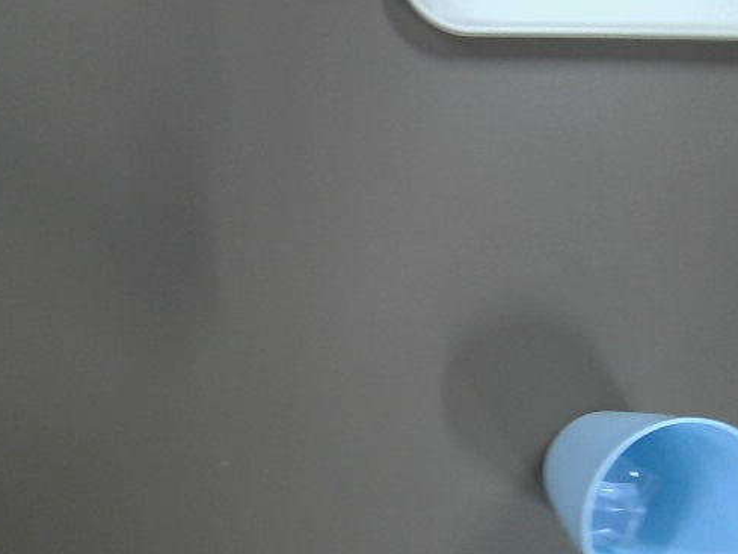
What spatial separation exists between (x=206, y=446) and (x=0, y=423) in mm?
90

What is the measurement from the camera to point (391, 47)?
331mm

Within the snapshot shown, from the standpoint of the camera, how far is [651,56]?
0.339m

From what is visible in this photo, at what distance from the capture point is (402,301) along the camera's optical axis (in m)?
0.326

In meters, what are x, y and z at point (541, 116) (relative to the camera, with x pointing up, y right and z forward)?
(0.076, 0.082, 0.334)

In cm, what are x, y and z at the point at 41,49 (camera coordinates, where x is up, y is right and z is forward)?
(10.1, -14.6, 32.0)

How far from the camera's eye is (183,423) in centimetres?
31.8

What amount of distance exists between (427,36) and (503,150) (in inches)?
2.49

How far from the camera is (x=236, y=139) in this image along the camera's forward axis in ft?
1.065

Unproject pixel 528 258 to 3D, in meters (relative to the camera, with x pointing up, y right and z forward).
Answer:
(0.009, 0.076, 0.331)

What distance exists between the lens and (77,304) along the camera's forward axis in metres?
0.317

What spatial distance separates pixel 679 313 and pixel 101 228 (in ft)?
0.895

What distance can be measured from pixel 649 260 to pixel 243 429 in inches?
8.18

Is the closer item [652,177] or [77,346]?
[77,346]

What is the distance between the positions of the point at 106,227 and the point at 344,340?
0.388 feet

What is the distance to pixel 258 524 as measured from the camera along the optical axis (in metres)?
0.318

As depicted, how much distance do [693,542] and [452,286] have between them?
5.92 inches

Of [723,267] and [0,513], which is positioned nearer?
[0,513]

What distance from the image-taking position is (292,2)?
0.329 metres

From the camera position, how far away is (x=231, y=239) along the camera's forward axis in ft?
1.058

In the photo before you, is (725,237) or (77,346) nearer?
(77,346)
